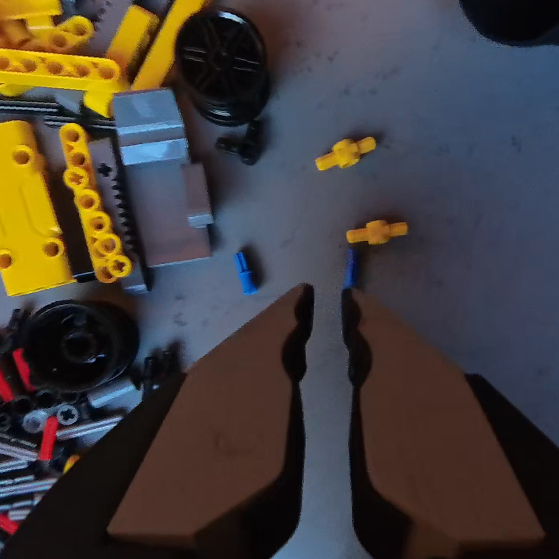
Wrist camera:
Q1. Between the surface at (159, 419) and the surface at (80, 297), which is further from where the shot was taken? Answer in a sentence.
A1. Of the pair the surface at (80, 297) and the surface at (159, 419), the one farther out is the surface at (80, 297).

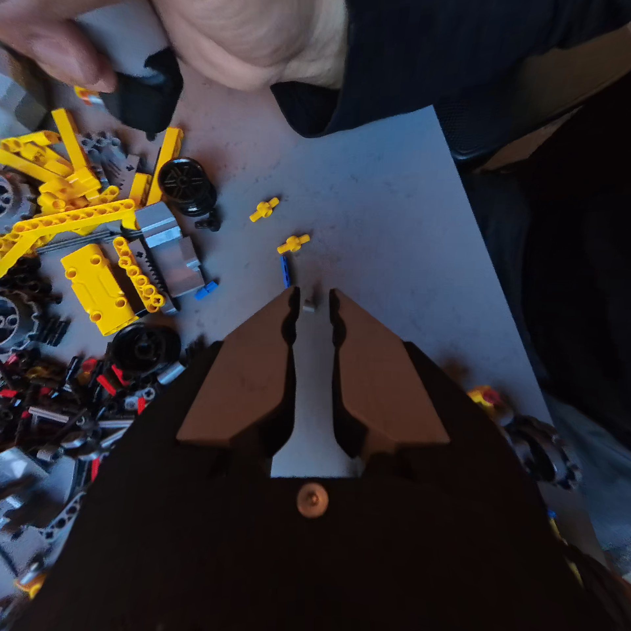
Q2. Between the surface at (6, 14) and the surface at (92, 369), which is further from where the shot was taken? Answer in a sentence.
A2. Of the pair the surface at (92, 369) and the surface at (6, 14), the one farther out is the surface at (92, 369).

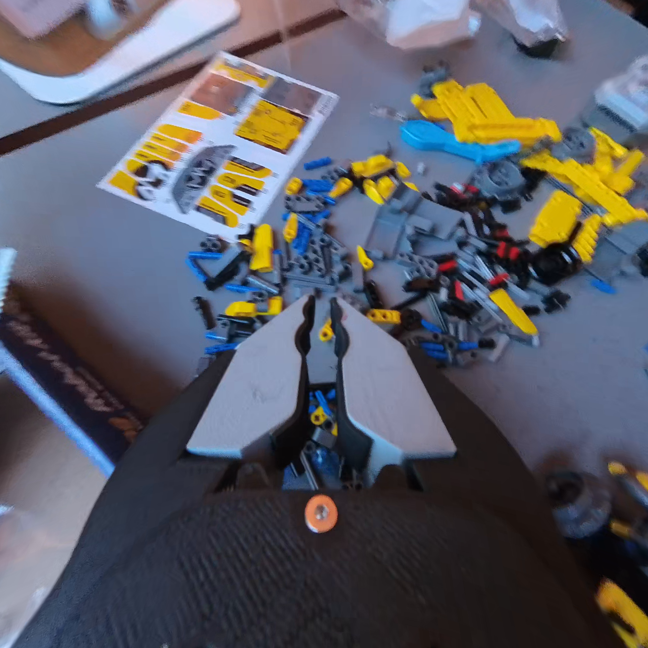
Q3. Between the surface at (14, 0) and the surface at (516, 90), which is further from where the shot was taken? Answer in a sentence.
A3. Of the pair the surface at (516, 90) and the surface at (14, 0), the one farther out is the surface at (516, 90).

